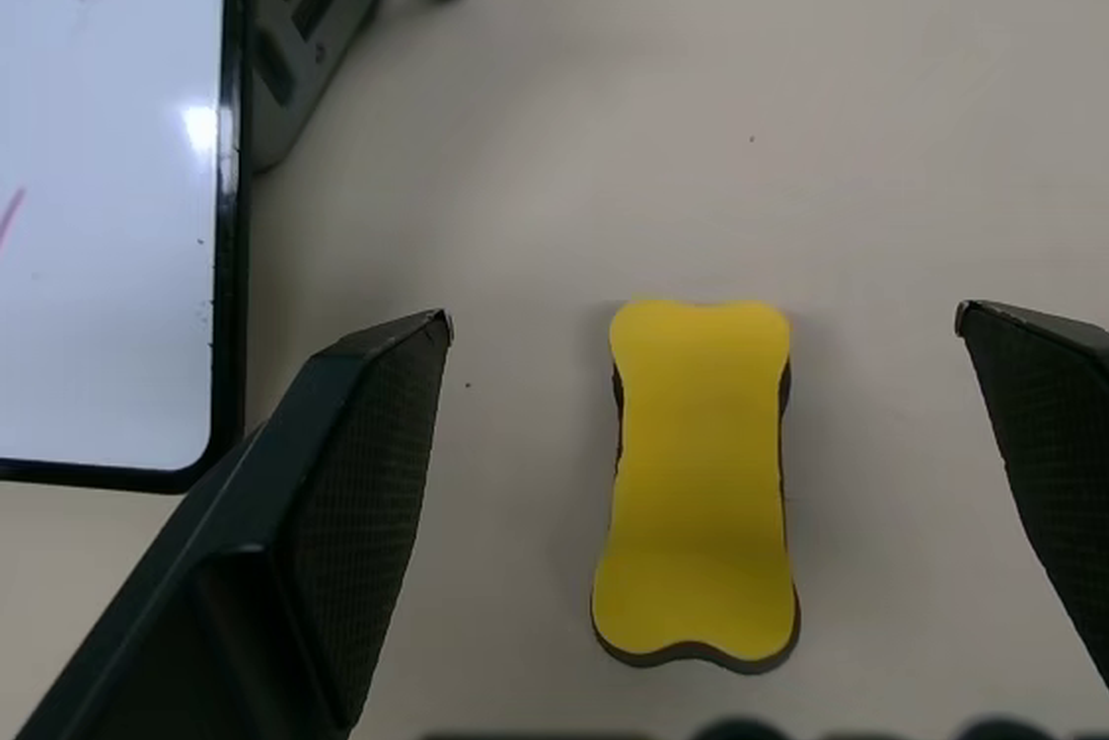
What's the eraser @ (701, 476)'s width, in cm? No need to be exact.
Around 3 centimetres, I'd say.
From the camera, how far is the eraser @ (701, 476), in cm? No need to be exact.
Depth: 15 centimetres.
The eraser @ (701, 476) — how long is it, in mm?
It comes to about 70 millimetres.
